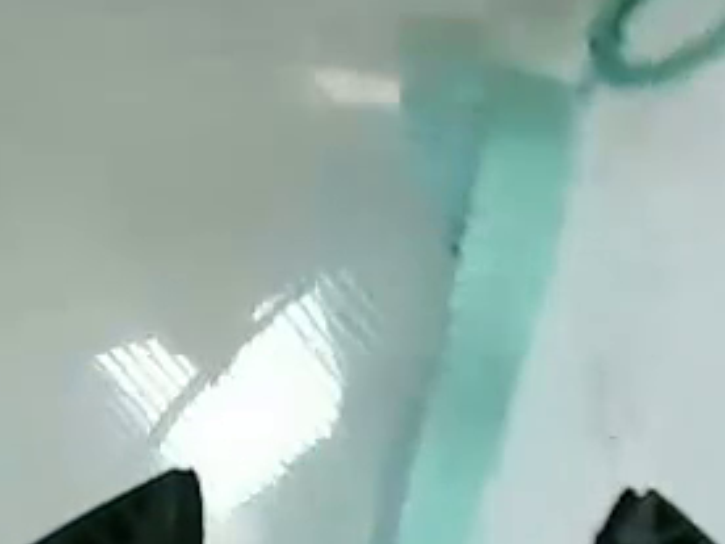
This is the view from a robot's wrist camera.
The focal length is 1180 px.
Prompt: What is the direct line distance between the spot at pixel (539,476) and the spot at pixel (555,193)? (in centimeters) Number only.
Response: 4.5

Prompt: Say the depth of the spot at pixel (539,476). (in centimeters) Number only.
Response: 17.9

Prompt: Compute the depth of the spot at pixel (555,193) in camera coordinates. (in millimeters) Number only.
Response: 160

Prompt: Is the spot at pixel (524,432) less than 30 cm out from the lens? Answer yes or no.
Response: yes

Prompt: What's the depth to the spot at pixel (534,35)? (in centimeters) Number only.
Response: 15.4

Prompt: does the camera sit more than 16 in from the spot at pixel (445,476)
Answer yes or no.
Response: no

